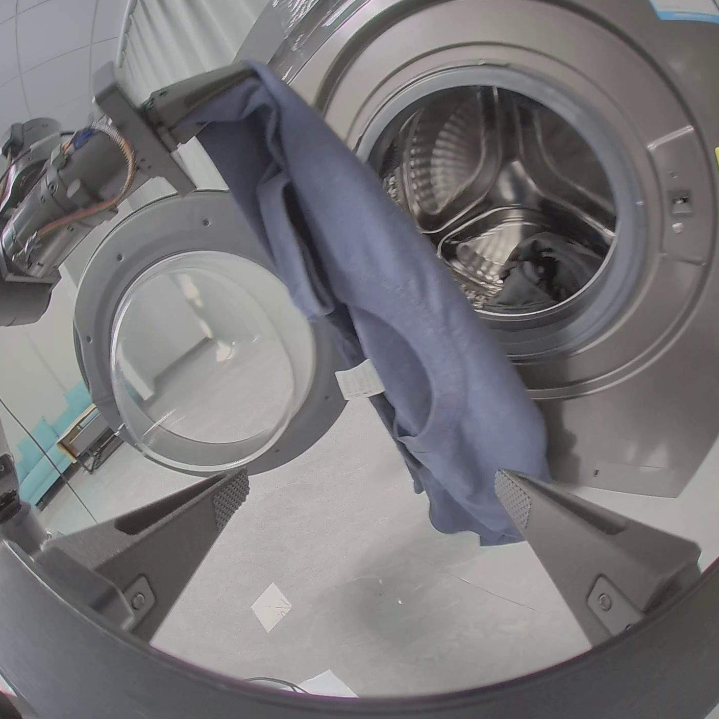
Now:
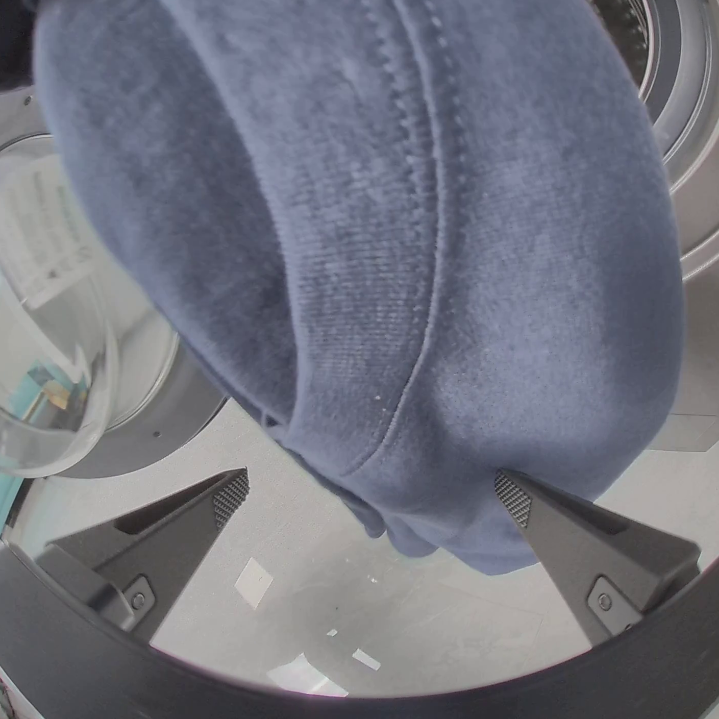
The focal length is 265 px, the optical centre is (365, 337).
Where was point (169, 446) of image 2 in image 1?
[282, 460]
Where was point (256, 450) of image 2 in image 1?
[323, 474]
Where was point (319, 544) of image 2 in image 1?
[371, 547]
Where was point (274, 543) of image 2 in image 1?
[333, 545]
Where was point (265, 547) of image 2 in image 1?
[325, 548]
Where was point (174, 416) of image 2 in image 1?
[292, 440]
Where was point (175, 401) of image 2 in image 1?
[296, 431]
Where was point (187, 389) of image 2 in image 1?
[306, 424]
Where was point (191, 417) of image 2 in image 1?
[303, 442]
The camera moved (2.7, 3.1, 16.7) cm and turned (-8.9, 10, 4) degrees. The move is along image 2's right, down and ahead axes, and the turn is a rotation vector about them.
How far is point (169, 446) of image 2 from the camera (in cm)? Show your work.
Match in image 1: (282, 460)
Lens distortion: too large to triangulate
Estimated depth: about 25.1 cm
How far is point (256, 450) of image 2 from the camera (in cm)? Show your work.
Match in image 1: (323, 474)
Lens distortion: too large to triangulate
Estimated depth: about 53.8 cm
